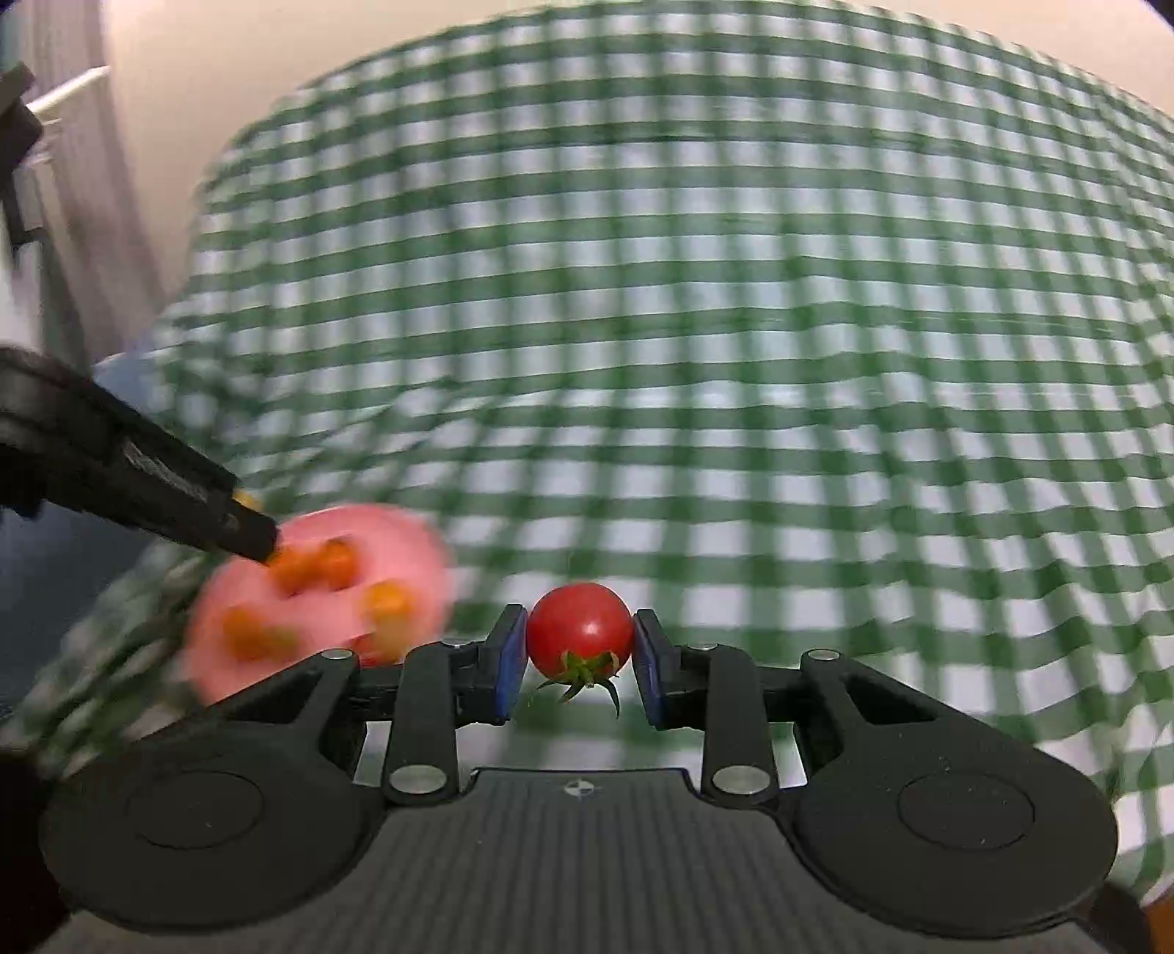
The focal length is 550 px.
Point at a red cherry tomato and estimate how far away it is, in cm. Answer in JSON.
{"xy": [580, 627], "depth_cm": 13.0}
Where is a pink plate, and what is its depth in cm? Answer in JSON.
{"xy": [397, 544], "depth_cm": 38.2}
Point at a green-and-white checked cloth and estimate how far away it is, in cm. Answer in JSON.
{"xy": [780, 323], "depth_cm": 49.1}
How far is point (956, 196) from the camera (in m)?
0.44
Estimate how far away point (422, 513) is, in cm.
43.2
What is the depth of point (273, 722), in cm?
7.1
